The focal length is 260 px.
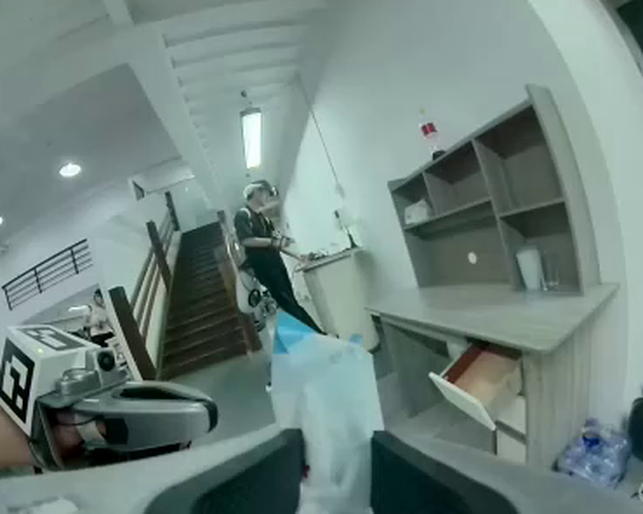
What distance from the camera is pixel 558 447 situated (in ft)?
1.684

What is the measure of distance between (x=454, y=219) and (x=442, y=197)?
0.135 meters

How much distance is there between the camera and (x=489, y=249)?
3.297 ft

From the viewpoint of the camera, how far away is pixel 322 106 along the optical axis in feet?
7.485

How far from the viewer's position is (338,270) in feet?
5.998

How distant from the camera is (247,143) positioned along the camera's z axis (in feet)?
9.453

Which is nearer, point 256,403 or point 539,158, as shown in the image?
point 539,158

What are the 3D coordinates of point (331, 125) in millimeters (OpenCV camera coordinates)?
(74, -1157, 2239)

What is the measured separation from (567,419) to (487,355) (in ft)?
1.213

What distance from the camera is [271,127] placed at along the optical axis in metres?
3.265

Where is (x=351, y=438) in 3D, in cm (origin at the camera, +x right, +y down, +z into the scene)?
(1.2, 7.5, 9.2)

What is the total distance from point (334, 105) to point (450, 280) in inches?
65.60

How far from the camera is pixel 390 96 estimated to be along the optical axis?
1342 millimetres

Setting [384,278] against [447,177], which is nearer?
[447,177]

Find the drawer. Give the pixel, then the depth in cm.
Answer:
[480,374], 62.7 cm

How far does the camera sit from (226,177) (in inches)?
163.47

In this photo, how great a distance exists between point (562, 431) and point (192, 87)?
3357mm

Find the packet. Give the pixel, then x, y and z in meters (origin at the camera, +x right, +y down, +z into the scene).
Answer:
(324, 429), at (0.000, 0.071, 0.094)

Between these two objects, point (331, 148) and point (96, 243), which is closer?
point (331, 148)
